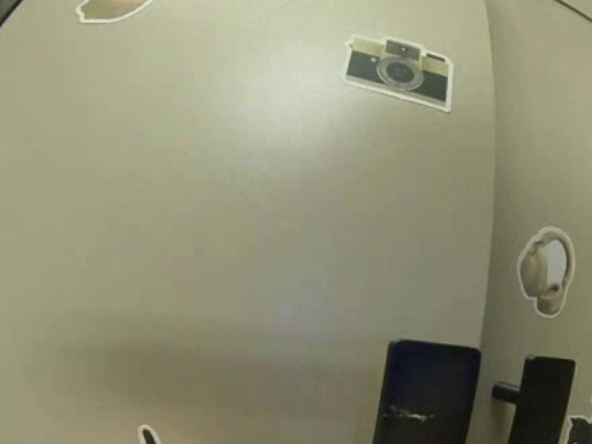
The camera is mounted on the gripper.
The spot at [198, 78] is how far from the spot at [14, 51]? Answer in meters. About 0.098 m
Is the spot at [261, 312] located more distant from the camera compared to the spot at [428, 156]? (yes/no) No
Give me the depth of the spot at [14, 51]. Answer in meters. About 0.156 m
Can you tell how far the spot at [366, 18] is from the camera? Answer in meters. About 0.184 m
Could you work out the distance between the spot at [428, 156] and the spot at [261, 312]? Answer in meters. About 0.096 m
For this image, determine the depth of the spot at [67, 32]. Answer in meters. About 0.161 m
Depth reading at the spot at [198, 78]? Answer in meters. About 0.162 m
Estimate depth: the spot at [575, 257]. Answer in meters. About 0.188 m
